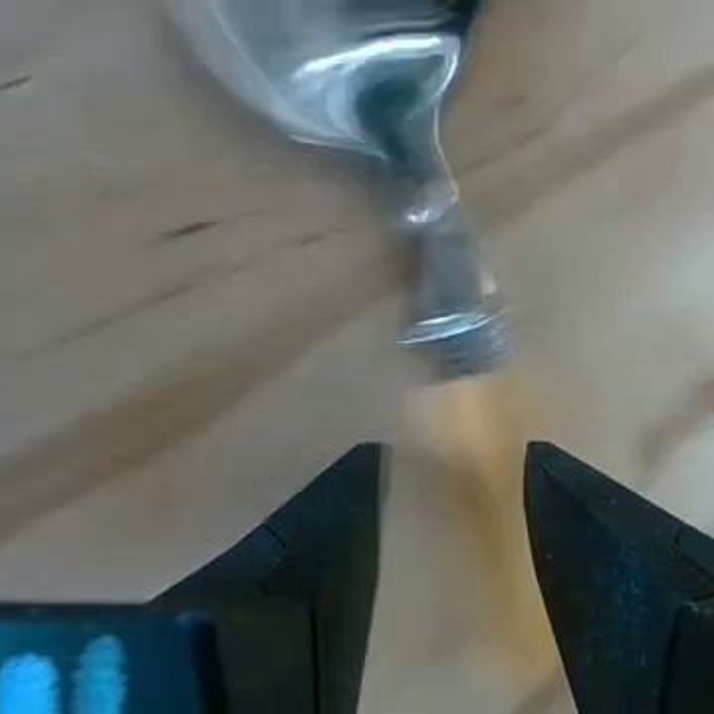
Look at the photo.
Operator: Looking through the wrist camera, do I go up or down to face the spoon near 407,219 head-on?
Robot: up
